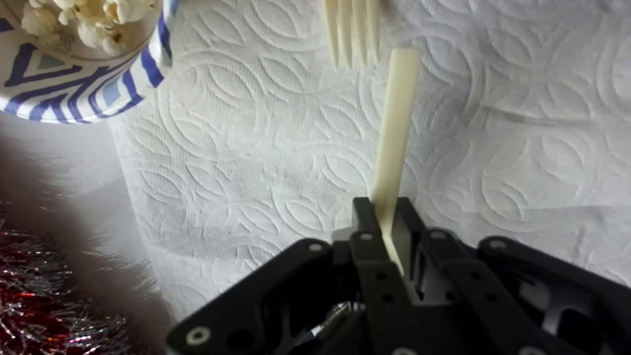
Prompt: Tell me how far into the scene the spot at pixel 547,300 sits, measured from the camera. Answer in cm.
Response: 10.6 centimetres

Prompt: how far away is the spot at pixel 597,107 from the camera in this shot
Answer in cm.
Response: 16.5 centimetres

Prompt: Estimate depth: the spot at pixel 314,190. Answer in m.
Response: 0.198 metres

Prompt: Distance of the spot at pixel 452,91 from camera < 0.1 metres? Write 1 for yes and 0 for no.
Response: 0

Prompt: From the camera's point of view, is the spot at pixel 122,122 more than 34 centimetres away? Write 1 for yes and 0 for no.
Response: 0

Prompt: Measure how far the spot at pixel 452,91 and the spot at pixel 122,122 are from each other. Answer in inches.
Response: 6.8 inches

